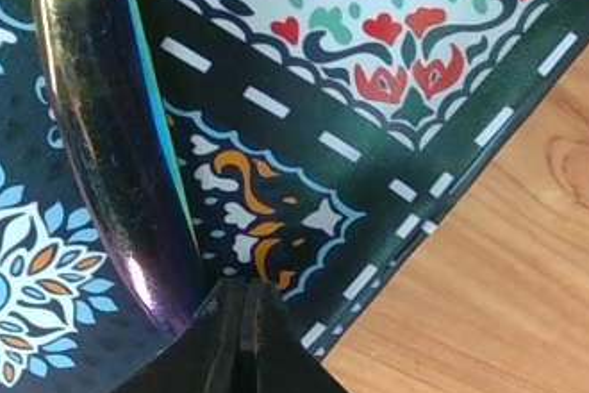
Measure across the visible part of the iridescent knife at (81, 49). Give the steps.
True size ≈ 1.6 cm
Opposite edges: (42, 60), (142, 34)
Apparent size = √((142 - 42)² + (60 - 34)²) = 103 px
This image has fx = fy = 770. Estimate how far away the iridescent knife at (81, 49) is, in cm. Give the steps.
Distance = focal length × true size / apparent size = 770 × 1.6 / 103 = 12.0 cm
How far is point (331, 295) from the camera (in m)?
0.151
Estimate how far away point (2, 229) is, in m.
0.135
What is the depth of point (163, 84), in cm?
12.7
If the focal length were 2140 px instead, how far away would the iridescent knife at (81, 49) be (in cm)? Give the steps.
Distance = focal length × true size / apparent size = 2140 × 1.6 / 103 = 33.2 cm
